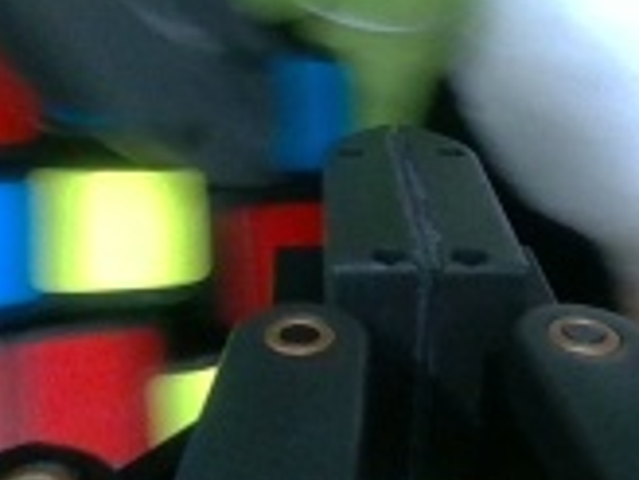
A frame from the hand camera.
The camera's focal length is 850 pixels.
Q1. From the camera's point of view, is the blurred cube located at (9, 240) more than 40 millimetres away? Write 1 for yes and 0 for no.
A1. 1

Q2. So how far away from us is point (130, 204) in this picture?
A2. Roughly 96 millimetres

Q3. how far apart point (130, 204) and the blurred cube located at (9, 240)
A3. Roughly 14 millimetres

Q4. Guess how far point (356, 80) is from the lens.
A4. Roughly 114 millimetres

Q5. Which sits further from the lens, point (520, 158) or point (5, 333)?
A5. Point (520, 158)

Q6. How far from the camera would you say point (352, 72) is?
A6. Roughly 113 millimetres

Q7. Is point (173, 368) more distant from the camera than 150 millimetres? Write 1 for yes and 0 for no.
A7. 0

Q8. what is distance of point (185, 403) to the camera
A8. Roughly 98 millimetres

